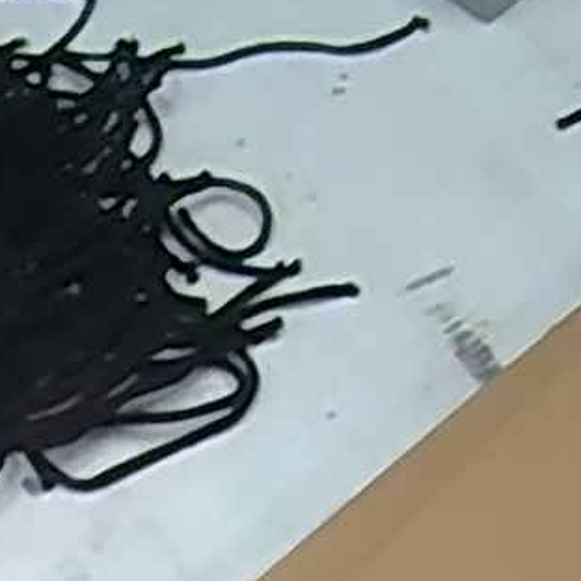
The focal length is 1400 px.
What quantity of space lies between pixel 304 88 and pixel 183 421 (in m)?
0.20

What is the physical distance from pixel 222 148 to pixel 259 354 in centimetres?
11.7

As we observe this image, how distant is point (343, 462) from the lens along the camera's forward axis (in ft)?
1.74

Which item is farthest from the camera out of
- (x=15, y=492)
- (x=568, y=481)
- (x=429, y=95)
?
(x=429, y=95)

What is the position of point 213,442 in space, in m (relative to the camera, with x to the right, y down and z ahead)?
(-0.029, 0.057, 0.530)

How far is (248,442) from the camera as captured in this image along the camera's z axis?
1.747 ft

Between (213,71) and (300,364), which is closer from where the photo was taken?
(300,364)

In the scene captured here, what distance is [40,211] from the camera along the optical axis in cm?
56.5

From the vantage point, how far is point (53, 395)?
53.3 cm

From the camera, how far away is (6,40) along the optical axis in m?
0.66

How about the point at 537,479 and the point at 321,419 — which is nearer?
the point at 537,479

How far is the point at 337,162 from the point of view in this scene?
62.6 cm

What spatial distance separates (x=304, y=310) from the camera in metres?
0.57

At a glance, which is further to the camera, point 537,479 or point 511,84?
point 511,84

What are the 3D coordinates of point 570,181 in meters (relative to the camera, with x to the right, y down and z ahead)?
(0.124, -0.048, 0.619)

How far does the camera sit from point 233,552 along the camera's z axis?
1.656ft

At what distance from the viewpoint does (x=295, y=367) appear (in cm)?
55.1

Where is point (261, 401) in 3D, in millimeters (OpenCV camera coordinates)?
(-11, 43, 543)

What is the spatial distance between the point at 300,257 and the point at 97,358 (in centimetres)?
9.9

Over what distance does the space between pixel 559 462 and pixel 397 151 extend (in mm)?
218

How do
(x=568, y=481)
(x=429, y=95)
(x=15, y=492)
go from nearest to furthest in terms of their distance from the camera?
1. (x=568, y=481)
2. (x=15, y=492)
3. (x=429, y=95)

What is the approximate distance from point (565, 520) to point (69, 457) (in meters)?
0.19

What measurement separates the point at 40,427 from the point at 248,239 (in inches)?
4.81
